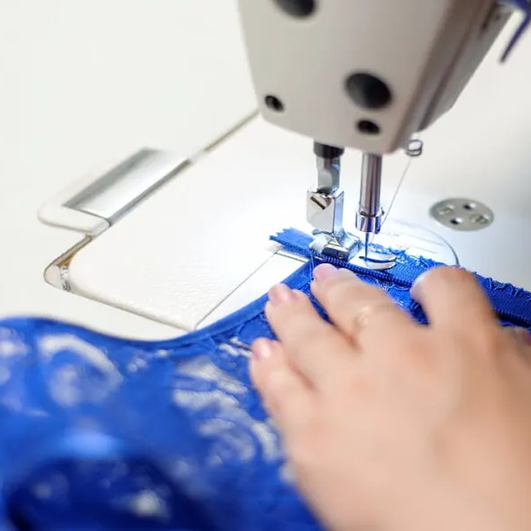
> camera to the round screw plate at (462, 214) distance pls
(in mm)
454
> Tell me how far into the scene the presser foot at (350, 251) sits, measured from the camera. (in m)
0.425
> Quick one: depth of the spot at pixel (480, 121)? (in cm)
50.9
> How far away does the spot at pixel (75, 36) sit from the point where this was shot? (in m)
0.566
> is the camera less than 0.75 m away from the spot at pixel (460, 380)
Yes
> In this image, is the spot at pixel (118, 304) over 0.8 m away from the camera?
No
